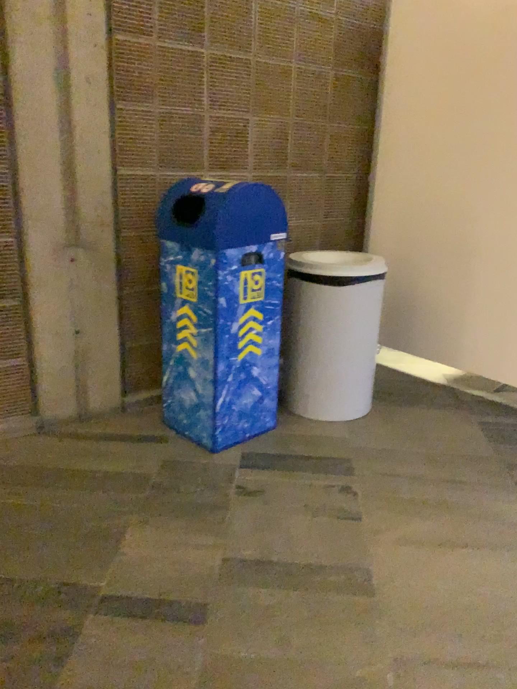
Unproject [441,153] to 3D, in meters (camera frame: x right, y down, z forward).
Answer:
(0.91, -0.91, 2.84)

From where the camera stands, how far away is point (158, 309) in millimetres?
2566

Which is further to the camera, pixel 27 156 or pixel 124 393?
pixel 124 393

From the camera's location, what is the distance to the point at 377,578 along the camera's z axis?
167 cm

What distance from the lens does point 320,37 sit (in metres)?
2.85

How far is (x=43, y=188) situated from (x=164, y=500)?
125cm

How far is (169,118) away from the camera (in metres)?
2.45

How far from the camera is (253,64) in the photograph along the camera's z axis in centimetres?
265

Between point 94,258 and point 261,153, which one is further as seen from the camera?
point 261,153

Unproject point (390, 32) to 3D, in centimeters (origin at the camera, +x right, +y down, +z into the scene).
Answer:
(68, -156, 295)

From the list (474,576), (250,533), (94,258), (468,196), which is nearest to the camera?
(474,576)

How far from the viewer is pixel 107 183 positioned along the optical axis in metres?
2.34

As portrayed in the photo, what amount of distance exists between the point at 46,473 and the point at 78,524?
37cm

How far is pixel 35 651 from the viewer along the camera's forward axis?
1.38m

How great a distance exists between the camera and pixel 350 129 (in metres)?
3.13

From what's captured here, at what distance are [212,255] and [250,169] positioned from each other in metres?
0.87

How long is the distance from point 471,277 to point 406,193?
1.89ft

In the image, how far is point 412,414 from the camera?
2.80 m

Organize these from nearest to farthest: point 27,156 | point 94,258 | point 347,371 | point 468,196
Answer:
1. point 27,156
2. point 94,258
3. point 347,371
4. point 468,196

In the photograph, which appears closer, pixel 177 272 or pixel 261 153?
pixel 177 272

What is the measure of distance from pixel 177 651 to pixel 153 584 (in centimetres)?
24

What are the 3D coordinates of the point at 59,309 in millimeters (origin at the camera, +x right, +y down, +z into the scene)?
(-812, -112, 2355)

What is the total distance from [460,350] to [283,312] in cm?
93
